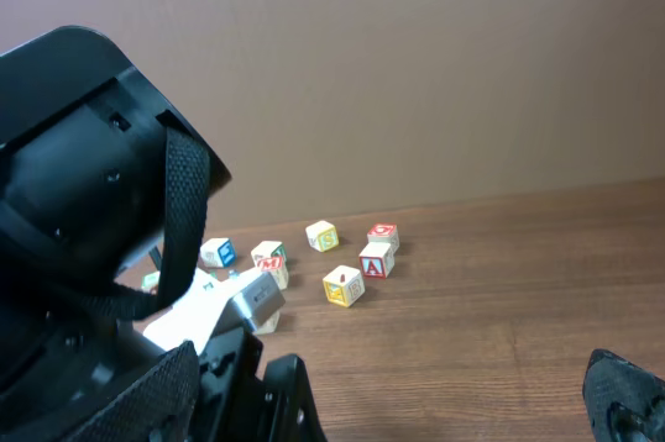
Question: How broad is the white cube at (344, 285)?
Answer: Around 4.6 centimeters.

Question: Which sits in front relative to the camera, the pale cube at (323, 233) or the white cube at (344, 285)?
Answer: The white cube.

